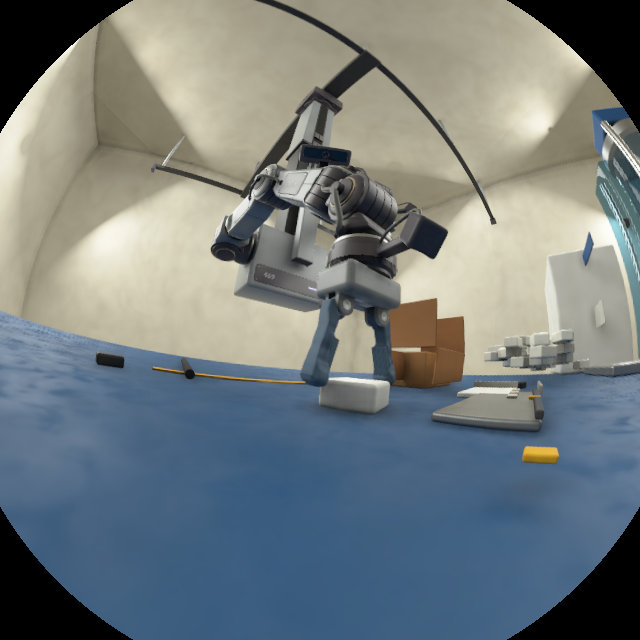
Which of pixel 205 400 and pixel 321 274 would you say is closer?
pixel 205 400

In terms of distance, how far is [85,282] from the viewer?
1321 mm

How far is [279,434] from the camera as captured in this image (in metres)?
0.099

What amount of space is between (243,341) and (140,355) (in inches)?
82.22

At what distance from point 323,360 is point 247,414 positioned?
0.221 feet

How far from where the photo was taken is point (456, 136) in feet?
4.574

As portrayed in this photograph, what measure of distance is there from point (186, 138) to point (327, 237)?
2462mm

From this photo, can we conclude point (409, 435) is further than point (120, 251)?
No

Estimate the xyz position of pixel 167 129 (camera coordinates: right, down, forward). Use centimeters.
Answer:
(-169.6, -211.8, 140.6)

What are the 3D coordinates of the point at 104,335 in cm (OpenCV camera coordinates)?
(-209.4, 15.1, 144.7)

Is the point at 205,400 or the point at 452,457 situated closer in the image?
the point at 452,457

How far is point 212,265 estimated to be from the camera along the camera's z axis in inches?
87.36

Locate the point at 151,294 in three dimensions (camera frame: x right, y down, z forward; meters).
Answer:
(-1.697, -0.257, 1.794)

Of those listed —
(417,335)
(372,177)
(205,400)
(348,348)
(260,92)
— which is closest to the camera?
(205,400)

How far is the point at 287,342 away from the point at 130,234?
2.263 meters

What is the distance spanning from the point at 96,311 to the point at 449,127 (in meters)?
3.877

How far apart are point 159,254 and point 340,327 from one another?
255.1 centimetres

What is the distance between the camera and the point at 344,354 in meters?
3.243

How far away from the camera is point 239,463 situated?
0.201 ft

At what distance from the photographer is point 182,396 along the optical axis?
135mm

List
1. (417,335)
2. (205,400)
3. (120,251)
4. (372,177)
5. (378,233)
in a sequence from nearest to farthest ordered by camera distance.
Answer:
(205,400)
(378,233)
(417,335)
(120,251)
(372,177)

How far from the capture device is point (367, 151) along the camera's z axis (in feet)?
6.225

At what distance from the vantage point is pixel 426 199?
2.473 m
